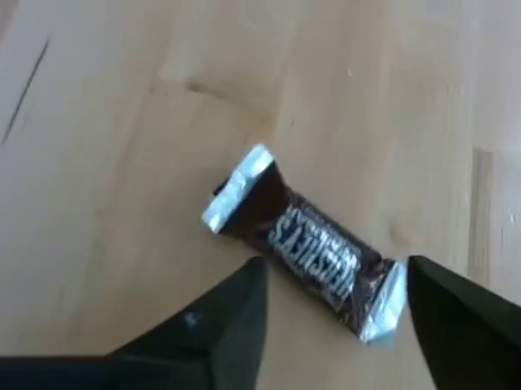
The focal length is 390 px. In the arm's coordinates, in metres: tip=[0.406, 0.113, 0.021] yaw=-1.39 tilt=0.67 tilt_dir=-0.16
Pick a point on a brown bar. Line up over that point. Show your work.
Brown bar: pixel (305, 253)
Spot straight below the gripper: (328, 283)
Offset right in the picture: about -0.008 m
Offset up in the picture: about 0.009 m
Picture right, in the arm's axes = (cos(yaw), sin(yaw)) = (cos(-1.39), sin(-1.39)) = (0.180, -0.984)
Picture up, in the arm's axes = (-sin(yaw), cos(yaw)) = (0.984, 0.180)
Move = offset right * picture right + offset up * picture up = -0.008 * (0.180, -0.984) + 0.009 * (0.984, 0.180) = (0.007, 0.009) m
New position = tip + move = (0.406, 0.113) + (0.007, 0.009) = (0.413, 0.122) m
Length of the move = sqrt(0.007^2 + 0.009^2) = 0.011 m
Lined up before moving (within 0.02 m)? 0.011 < 0.02, so yes
